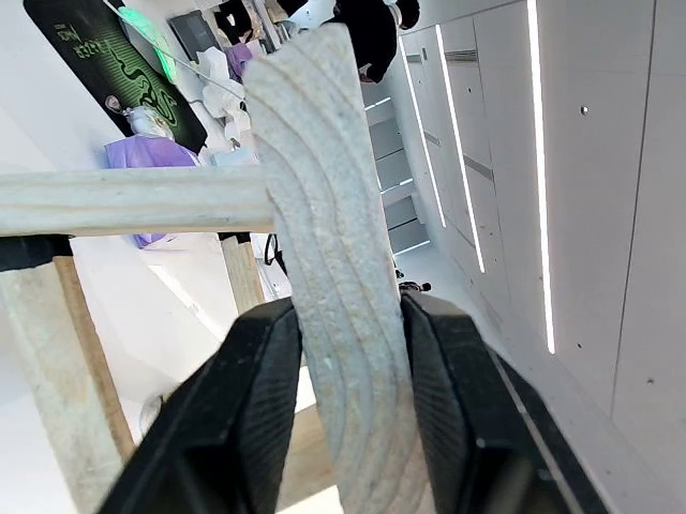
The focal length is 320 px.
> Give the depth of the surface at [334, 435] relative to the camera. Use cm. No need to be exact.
Roughly 8 cm
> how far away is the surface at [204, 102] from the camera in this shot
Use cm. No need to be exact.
Roughly 63 cm
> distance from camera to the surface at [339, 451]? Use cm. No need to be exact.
Roughly 9 cm
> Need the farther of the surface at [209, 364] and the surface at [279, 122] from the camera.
The surface at [279, 122]
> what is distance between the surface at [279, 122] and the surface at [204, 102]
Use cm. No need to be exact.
Roughly 68 cm
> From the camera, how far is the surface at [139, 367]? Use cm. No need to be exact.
Roughly 27 cm
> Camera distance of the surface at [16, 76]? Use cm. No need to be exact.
Roughly 26 cm
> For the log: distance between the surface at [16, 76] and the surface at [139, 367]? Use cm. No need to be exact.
Roughly 26 cm
